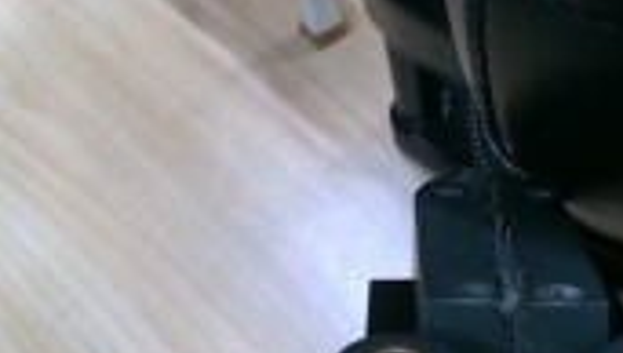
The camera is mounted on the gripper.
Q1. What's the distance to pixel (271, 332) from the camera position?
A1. Depth: 26.1 centimeters.

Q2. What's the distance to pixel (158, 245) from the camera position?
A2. Depth: 29.0 centimeters.

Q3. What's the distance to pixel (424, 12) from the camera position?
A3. Depth: 17.8 centimeters.

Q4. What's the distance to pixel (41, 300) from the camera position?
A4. Depth: 29.0 centimeters.

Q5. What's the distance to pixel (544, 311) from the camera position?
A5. Depth: 7.6 centimeters.

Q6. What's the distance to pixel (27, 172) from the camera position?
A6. Depth: 32.4 centimeters.

